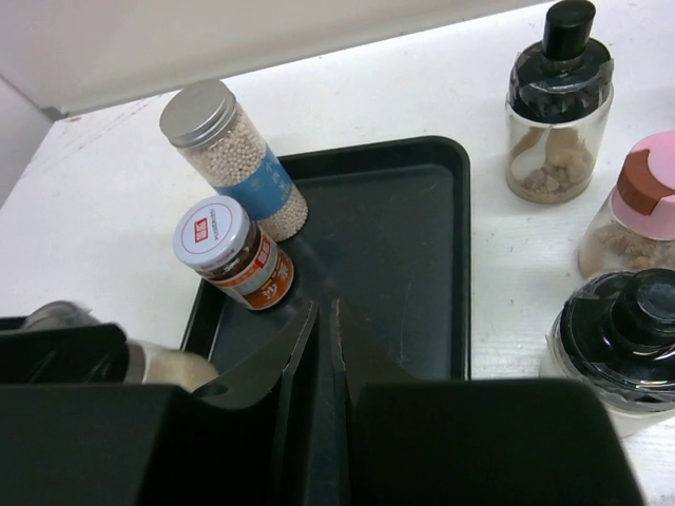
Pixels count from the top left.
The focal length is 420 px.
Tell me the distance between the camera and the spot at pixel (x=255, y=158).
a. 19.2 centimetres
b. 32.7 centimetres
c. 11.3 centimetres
b.

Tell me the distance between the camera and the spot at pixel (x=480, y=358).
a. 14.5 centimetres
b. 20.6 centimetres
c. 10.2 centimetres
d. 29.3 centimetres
d.

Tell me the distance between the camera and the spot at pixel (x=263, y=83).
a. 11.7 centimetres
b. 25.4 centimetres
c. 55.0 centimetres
c.

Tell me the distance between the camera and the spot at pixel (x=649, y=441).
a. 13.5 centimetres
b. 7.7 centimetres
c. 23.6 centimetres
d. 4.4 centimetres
c.

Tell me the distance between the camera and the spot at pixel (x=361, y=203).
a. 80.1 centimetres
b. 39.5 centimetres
b.

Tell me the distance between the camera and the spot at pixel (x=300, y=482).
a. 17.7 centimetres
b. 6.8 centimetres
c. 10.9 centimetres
c.

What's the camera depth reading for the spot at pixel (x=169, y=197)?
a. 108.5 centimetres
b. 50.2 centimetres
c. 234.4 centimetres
b.

